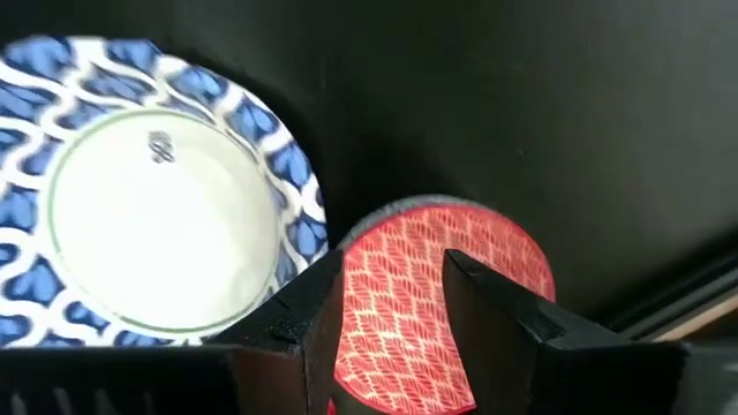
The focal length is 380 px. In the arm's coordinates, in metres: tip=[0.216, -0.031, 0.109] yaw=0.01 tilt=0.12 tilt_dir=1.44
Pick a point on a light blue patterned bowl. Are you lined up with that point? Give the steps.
Light blue patterned bowl: at (163, 214)
Spot straight below the gripper: (388, 214)
Error right in the picture ≈ -0.124 m
Error up in the picture ≈ -0.012 m
Picture right, in the arm's axes = (cos(yaw), sin(yaw)) = (cos(0.01), sin(0.01)) = (1.000, 0.010)
Picture up, in the arm's axes = (-sin(yaw), cos(yaw)) = (-0.010, 1.000)
Move = error right × picture right + error up × picture up = -0.124 × (1.000, 0.010) + (-0.012) × (-0.010, 1.000) = (-0.124, -0.013) m
Goal = tip + move = (0.216, -0.031) + (-0.124, -0.013) = (0.092, -0.044) m
Distance to move = √((-0.124)² + (-0.013)²) = 0.125 m
Lined up (within 0.02 m)? 0.125 ≥ 0.02, so no
